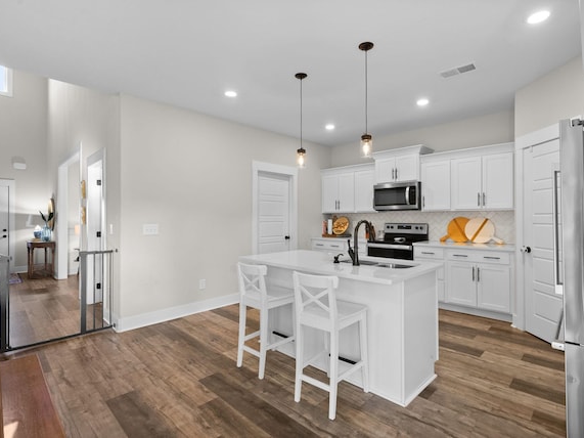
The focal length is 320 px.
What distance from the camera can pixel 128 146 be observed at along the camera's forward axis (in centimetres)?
380

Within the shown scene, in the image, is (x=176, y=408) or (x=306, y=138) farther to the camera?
(x=306, y=138)

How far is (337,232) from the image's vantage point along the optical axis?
6.25m

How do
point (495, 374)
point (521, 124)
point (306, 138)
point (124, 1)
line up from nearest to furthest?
1. point (124, 1)
2. point (495, 374)
3. point (521, 124)
4. point (306, 138)

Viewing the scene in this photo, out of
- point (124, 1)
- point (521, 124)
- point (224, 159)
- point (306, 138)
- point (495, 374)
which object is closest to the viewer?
point (124, 1)

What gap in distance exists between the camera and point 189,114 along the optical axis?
4378mm

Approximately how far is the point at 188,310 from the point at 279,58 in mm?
3233

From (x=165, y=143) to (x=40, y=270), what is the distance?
5.83m

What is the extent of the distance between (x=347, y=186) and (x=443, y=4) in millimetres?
3876

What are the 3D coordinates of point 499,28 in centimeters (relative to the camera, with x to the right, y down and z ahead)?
(160, -146, 242)

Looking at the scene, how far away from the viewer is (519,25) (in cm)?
237

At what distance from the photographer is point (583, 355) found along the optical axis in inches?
51.6

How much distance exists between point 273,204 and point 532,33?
3.96 meters

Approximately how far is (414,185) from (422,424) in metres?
3.52

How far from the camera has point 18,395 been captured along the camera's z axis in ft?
5.09

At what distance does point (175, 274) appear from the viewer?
419 cm

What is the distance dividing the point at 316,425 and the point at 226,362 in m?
1.16

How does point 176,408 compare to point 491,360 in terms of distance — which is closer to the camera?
point 176,408

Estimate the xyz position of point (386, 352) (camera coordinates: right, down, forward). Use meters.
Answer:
(0.68, 0.96, 2.30)

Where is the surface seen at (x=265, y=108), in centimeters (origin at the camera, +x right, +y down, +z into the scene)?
(-35, -145, 429)

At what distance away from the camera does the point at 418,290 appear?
2394 millimetres

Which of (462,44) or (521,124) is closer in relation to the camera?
(462,44)

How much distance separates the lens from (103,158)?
4.17 m
